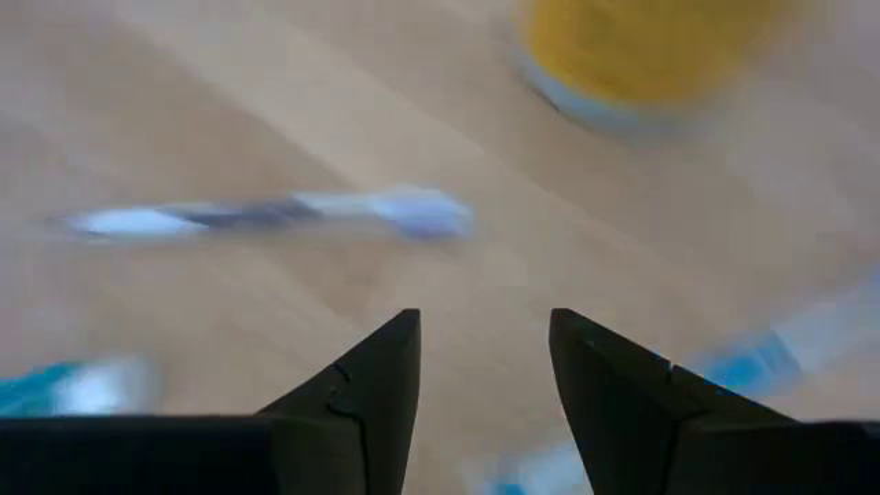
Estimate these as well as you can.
Is the lone toothbrush seen at <275, 216> on the gripper's right or left side?
=> left
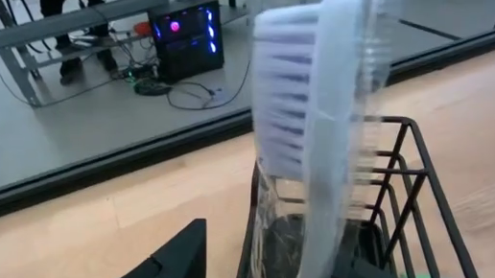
Is the wrapped white toothbrush seen at <323, 172> on the gripper's right or left side?
=> right
